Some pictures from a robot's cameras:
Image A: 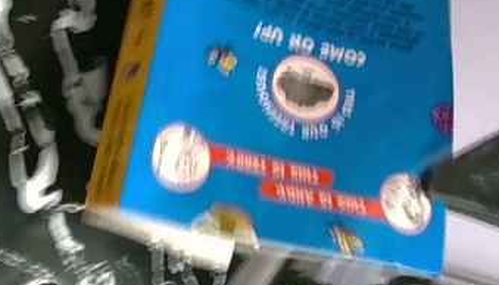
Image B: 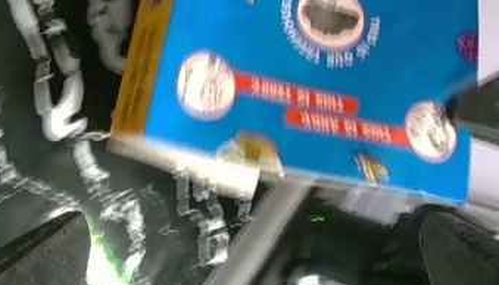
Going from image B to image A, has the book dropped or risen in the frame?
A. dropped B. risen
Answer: A. dropped
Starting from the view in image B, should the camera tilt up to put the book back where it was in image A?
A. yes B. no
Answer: A. yes
